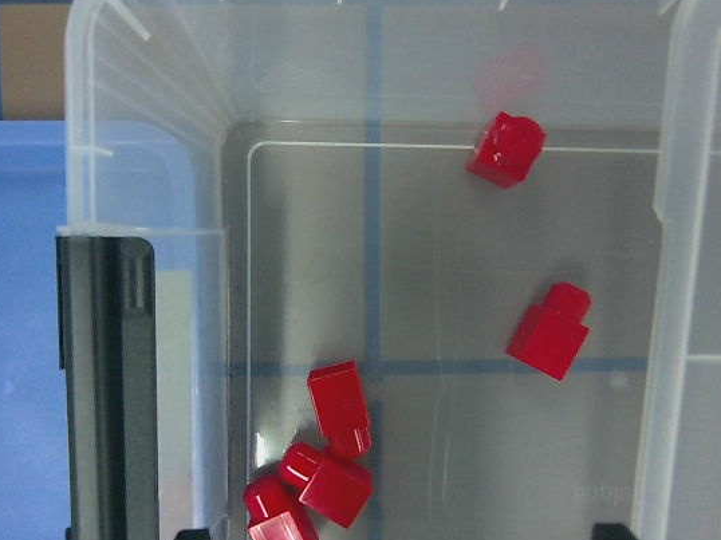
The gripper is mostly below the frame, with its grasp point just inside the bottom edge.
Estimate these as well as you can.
Question: What is the lateral distance, with direction, from the gripper tips to the red block seen at [550, 336]?
(A) left by 10.6 cm
(B) right by 10.6 cm
Answer: (B)

Question: How far ahead along the tool axis is the red block seen at [550, 336] from the TCP?
(A) 21.7 cm
(B) 13.0 cm
(C) 36.1 cm
Answer: (A)

